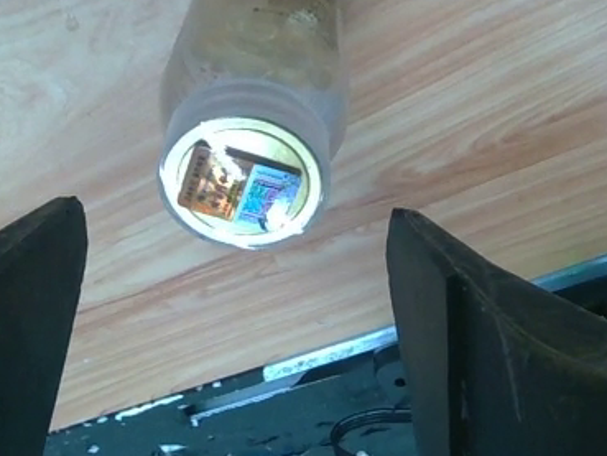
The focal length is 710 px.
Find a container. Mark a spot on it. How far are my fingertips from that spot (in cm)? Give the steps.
Where the fingertips would meet: at (232, 215), depth ≈ 14.9 cm
Container: at (255, 68), depth ≈ 16.9 cm
Ahead = object depth - fingertip depth = 16.9 - 14.9 = 2.0 cm
Right of the fingertips ≈ 0.5 cm
Down from the fingertips ≈ -3.3 cm
Distance = √(ahead² + right² + down²) = √(2.0² + 0.5² + (-3.3)²) = 3.9 cm
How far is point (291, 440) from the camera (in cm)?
36.7
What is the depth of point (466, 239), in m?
0.288
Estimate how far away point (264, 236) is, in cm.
16.6
